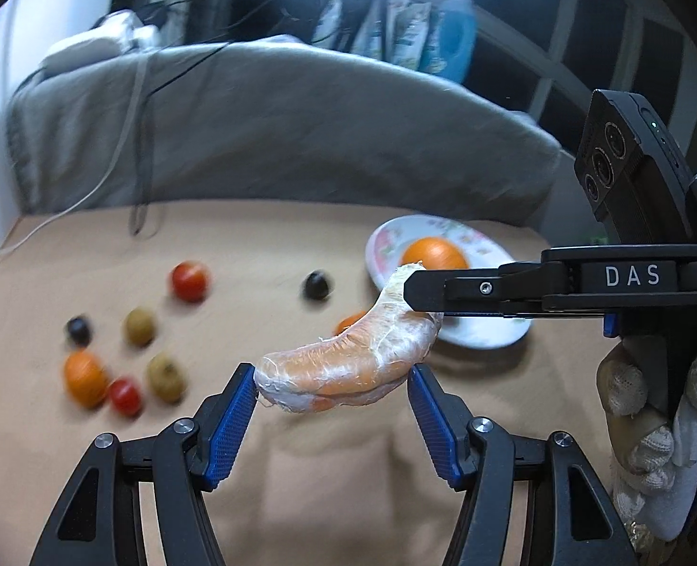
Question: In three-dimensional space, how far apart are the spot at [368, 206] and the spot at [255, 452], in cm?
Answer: approximately 32.3 cm

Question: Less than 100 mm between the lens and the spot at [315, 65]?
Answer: no

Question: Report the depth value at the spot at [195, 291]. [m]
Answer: approximately 0.203 m

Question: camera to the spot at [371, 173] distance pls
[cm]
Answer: approximately 34.8 cm

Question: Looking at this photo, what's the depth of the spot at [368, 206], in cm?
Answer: approximately 38.3 cm

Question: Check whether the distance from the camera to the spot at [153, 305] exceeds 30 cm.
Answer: no

